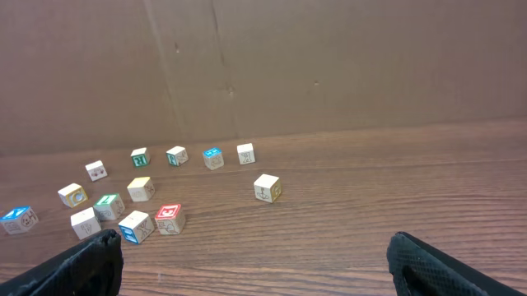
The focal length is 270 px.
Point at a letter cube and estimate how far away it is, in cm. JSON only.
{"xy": [136, 225], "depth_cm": 36.0}
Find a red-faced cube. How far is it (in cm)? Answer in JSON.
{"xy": [170, 216], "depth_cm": 36.6}
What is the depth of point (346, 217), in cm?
35.3
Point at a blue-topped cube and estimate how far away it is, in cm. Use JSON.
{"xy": [212, 156], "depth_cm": 51.8}
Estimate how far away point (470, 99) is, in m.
0.544
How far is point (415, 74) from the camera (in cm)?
53.7
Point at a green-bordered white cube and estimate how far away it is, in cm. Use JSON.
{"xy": [109, 206], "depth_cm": 41.6}
